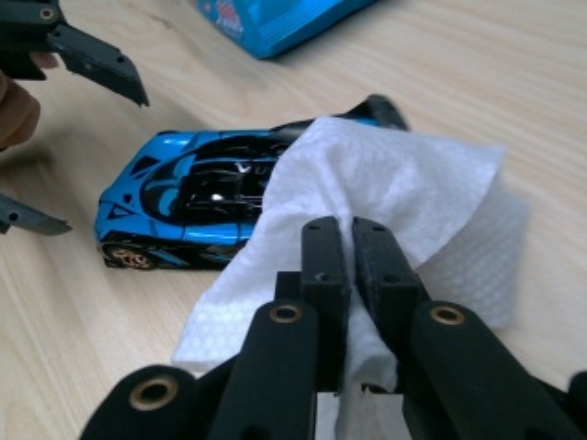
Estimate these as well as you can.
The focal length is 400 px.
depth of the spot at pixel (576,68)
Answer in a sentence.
In camera coordinates, the spot at pixel (576,68) has a depth of 184 millimeters.

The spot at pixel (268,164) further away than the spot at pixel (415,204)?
Yes

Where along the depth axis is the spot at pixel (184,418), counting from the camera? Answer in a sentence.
The spot at pixel (184,418) appears at a camera distance of 50 millimeters.

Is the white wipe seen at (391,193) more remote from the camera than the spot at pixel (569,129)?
No

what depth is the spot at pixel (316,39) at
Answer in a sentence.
The distance from the camera to the spot at pixel (316,39) is 255 millimeters.

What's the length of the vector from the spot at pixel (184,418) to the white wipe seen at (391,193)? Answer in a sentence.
Between the spot at pixel (184,418) and the white wipe seen at (391,193), the distance is 84 millimeters.

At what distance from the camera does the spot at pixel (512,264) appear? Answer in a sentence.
The depth at the spot at pixel (512,264) is 134 millimeters.

